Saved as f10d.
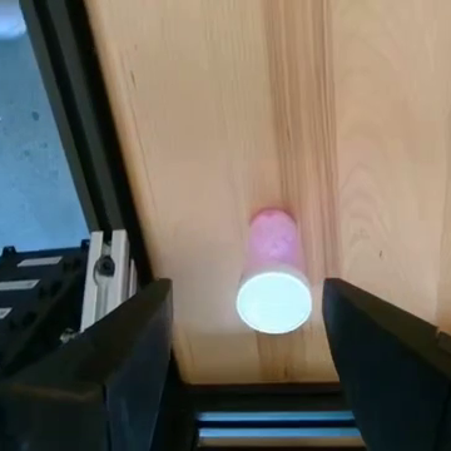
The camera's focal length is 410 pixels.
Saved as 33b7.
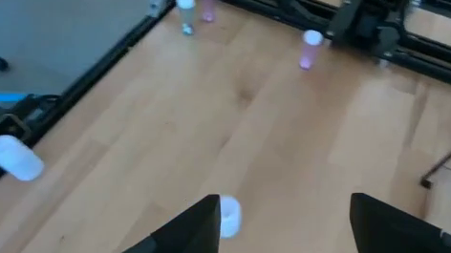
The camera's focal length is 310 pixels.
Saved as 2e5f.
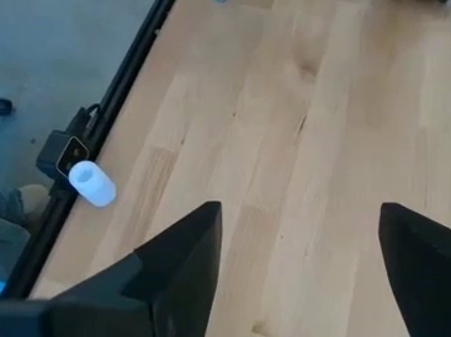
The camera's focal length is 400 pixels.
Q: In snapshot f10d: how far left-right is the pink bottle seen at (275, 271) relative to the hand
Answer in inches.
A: right: 0.4
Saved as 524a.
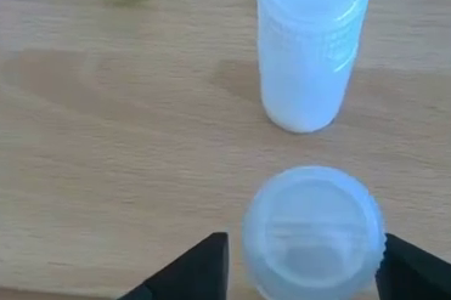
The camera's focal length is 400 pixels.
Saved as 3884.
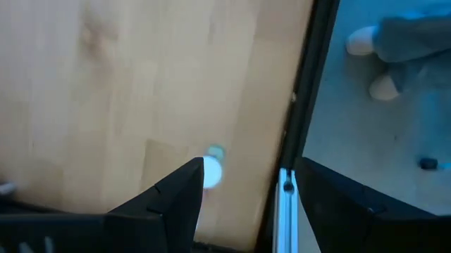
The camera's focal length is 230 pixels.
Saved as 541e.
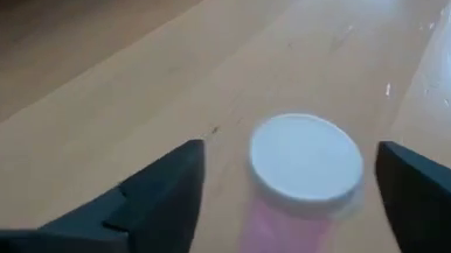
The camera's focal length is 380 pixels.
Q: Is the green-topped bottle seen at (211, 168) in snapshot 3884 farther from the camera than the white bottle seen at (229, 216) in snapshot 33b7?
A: No.
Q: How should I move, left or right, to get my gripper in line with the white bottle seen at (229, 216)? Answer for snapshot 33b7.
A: left
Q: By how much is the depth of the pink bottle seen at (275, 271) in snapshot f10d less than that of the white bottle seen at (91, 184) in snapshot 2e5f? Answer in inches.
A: 11.0
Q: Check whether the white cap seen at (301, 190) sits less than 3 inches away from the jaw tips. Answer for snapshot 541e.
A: Yes.
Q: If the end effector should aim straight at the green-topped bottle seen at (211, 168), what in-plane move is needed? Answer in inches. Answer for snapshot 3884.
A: left: 1.0; down: 1.8
